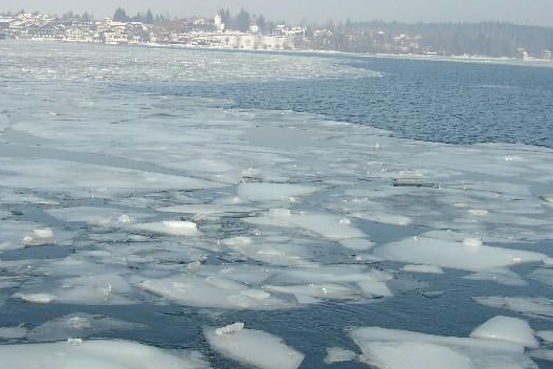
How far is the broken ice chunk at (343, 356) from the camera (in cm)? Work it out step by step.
Opposite edges: (324, 358), (358, 354)
Actual span ≈ 24.3 cm
Span in the image = √((358 − 324)² + (358 − 354)²) = 34 px
Focal length ≈ 720 px
Depth = focal length × actual span ÷ span in the image = 720 × 24.3 ÷ 34 = 514.6 cm
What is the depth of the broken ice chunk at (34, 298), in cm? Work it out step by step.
Opposite edges: (12, 297), (55, 297)
Actual span ≈ 34.0 cm
Span in the image = 55 − 12 = 43 px
Depth = focal length × actual span ÷ span in the image = 720 × 34.0 ÷ 43 = 569.3 cm
